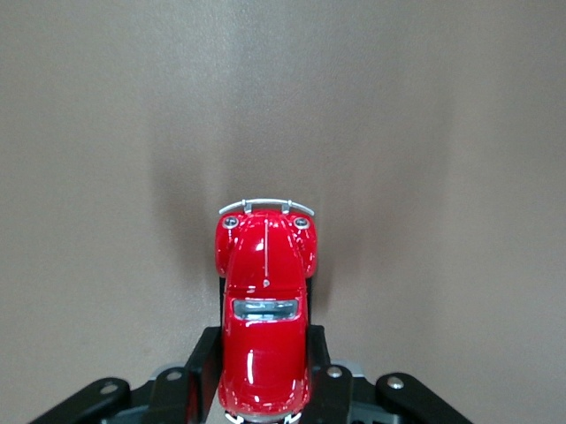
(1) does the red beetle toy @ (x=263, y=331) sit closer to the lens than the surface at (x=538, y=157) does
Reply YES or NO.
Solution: YES
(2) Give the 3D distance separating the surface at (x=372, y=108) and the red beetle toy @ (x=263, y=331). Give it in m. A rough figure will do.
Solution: Best guess: 0.11 m.
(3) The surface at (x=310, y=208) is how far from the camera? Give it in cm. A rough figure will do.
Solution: The depth is 16 cm.
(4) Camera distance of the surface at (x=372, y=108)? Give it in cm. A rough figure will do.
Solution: Roughly 16 cm.
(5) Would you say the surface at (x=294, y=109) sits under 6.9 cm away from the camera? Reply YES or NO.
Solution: NO
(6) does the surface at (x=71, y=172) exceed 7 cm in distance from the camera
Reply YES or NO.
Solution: YES
